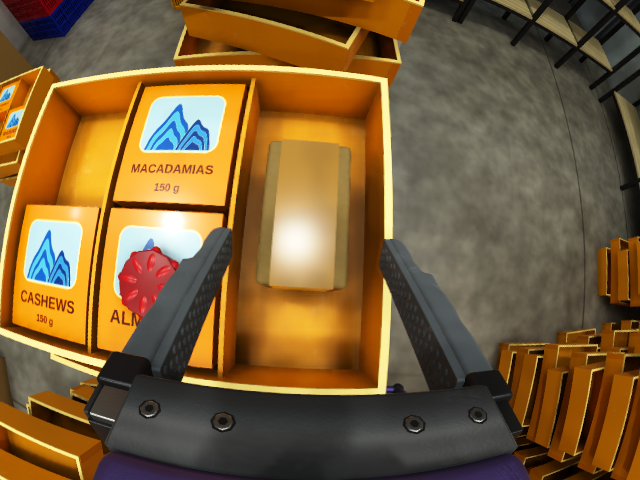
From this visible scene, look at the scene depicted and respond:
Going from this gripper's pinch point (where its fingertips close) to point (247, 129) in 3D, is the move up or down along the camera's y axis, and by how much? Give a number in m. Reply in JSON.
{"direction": "up", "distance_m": 0.105}

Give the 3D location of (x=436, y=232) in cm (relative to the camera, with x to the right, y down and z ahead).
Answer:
(50.2, -3.2, 129.0)

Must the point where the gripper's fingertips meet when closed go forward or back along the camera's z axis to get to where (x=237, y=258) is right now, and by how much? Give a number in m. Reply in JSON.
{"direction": "forward", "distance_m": 0.112}

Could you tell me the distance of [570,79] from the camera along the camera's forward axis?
65.37 inches

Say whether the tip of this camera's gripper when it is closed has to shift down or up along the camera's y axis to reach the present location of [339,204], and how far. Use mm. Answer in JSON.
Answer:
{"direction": "up", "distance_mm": 32}

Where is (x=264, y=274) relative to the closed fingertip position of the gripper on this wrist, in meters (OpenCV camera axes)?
(-0.035, 0.022, 0.063)

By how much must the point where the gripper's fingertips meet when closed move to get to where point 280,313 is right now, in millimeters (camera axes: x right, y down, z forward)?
(-31, 67, 127)

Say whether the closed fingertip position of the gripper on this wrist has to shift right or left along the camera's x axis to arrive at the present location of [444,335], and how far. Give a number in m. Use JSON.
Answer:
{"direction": "right", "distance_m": 0.048}

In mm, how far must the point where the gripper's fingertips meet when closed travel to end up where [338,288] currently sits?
79

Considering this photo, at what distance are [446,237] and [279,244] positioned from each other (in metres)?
1.204

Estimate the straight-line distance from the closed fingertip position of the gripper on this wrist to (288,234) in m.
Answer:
0.072

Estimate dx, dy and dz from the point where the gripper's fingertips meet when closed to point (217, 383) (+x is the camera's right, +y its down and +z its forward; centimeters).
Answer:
(-7.0, 10.4, 4.2)

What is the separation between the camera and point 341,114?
1.102ft

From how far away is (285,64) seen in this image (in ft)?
1.544

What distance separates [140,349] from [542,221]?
5.860 feet

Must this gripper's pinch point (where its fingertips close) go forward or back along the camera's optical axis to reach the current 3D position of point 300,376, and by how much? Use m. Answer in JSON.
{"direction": "forward", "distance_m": 0.086}

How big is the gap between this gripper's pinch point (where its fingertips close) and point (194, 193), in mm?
137

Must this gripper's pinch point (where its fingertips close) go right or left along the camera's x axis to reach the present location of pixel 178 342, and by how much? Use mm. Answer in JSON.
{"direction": "left", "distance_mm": 36}

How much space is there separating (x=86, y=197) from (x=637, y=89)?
11.173 feet

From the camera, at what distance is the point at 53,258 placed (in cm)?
22.5
